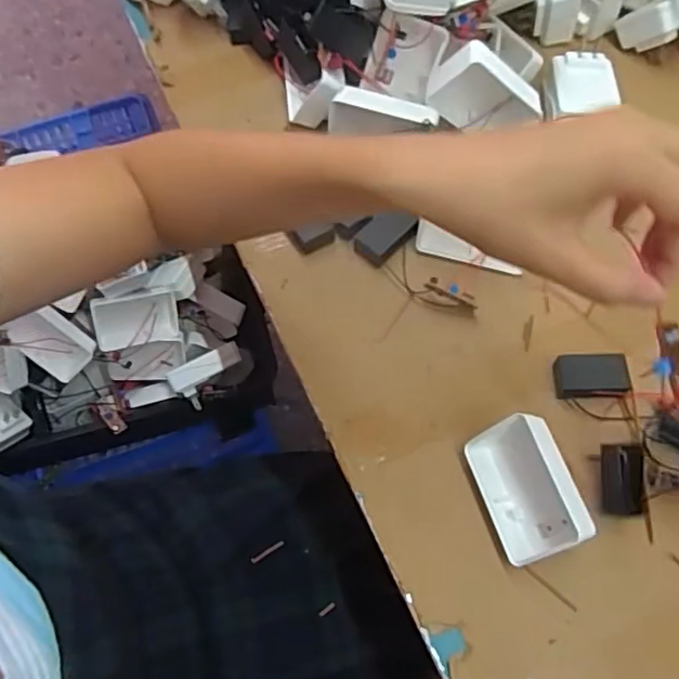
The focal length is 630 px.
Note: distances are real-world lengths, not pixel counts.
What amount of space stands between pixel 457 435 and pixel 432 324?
95 millimetres

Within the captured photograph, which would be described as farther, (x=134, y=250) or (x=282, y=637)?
(x=282, y=637)

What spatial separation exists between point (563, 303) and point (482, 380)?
93mm

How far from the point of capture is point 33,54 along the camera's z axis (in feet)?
5.827

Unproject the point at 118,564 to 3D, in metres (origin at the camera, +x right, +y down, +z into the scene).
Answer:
(-0.175, 0.179, 0.477)

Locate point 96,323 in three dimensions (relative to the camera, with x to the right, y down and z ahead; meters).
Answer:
(-0.272, -0.014, 0.706)

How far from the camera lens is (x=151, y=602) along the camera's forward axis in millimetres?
467

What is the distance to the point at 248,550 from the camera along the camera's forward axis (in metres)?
0.552

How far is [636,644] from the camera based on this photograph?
1.295 ft

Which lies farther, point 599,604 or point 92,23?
point 92,23

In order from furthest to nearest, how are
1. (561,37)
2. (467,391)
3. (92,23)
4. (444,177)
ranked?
(92,23), (561,37), (467,391), (444,177)

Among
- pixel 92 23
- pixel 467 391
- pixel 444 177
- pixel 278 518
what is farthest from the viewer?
pixel 92 23

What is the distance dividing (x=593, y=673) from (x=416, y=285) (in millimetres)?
300

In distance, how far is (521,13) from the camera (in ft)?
2.021

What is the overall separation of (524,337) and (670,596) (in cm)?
20.7

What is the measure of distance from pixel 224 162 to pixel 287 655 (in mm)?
386

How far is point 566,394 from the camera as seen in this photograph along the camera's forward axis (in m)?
0.468

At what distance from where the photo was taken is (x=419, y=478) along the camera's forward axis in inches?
17.71

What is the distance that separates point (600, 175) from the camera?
28.2cm

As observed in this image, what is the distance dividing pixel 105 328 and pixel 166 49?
29.1 centimetres

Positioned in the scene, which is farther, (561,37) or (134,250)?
(561,37)

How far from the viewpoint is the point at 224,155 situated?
37.1cm

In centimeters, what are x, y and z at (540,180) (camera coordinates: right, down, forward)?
(8.5, -6.6, 28.3)
